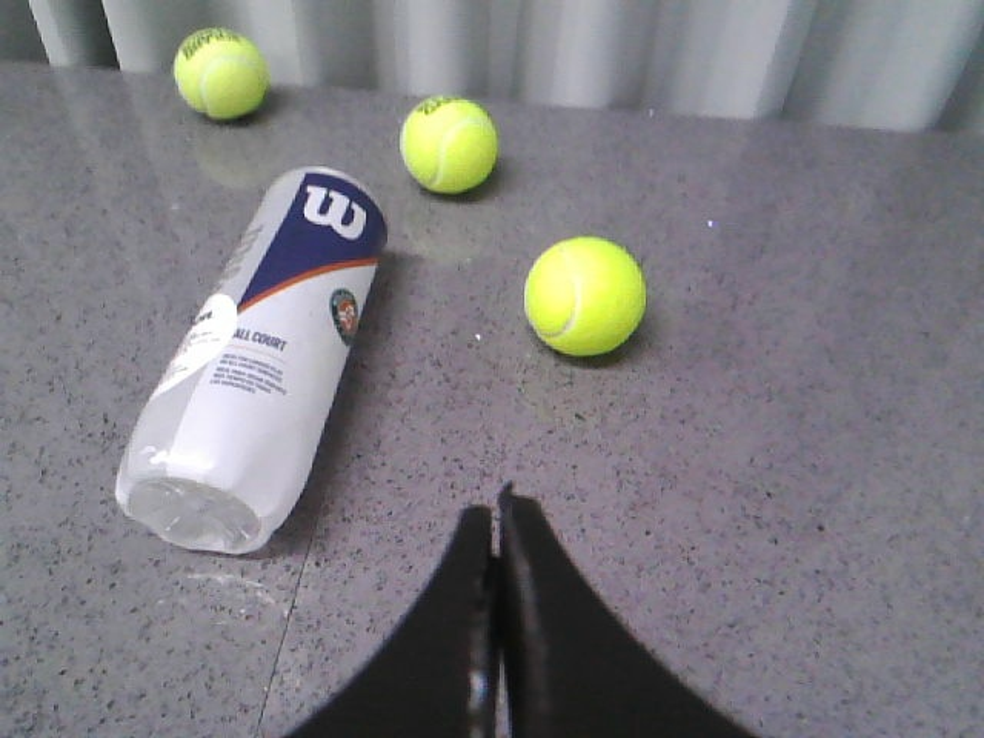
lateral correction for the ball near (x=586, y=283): right
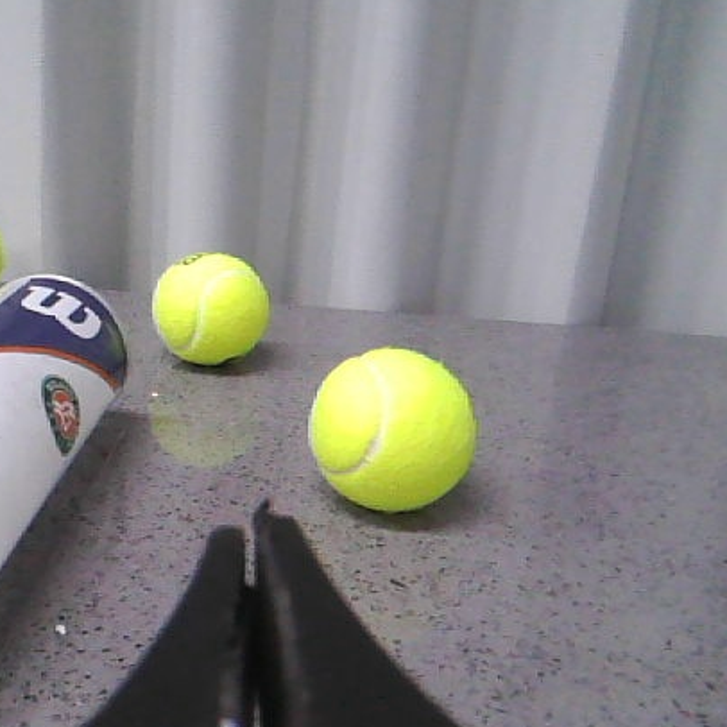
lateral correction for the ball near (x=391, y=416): right
